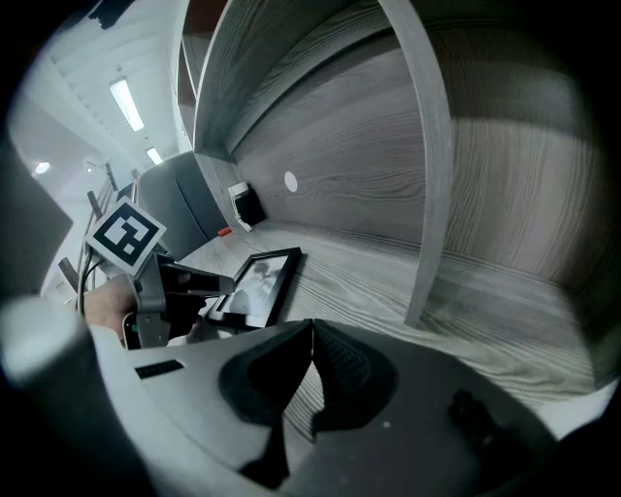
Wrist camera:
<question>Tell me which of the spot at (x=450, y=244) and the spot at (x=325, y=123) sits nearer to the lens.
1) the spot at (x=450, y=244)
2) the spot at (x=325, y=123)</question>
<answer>1</answer>
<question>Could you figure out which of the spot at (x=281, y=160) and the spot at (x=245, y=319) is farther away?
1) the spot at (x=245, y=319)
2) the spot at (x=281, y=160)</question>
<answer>2</answer>
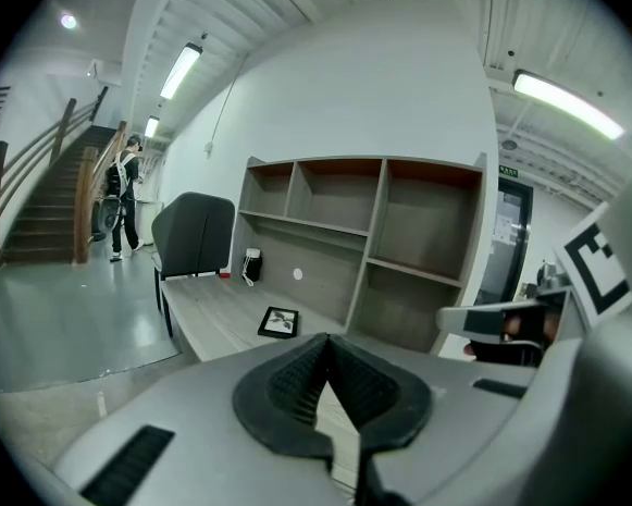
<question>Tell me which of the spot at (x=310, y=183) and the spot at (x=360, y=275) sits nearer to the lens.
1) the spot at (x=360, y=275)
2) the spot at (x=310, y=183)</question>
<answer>1</answer>
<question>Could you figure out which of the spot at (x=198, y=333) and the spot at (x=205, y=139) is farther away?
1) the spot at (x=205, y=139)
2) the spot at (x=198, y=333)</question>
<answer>1</answer>
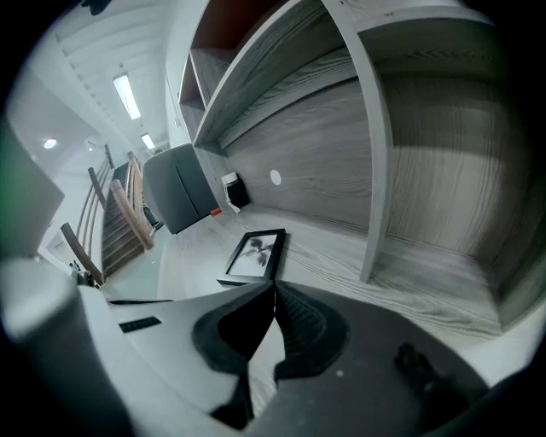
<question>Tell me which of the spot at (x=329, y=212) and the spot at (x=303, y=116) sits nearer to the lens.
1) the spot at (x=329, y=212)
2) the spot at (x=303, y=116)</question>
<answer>2</answer>
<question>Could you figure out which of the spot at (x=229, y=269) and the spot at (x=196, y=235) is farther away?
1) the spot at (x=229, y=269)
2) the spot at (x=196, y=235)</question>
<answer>2</answer>
